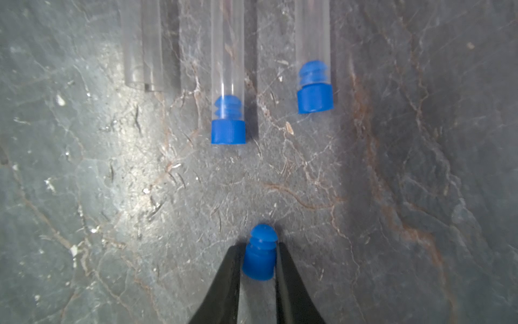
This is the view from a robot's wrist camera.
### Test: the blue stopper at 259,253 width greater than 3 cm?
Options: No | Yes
No

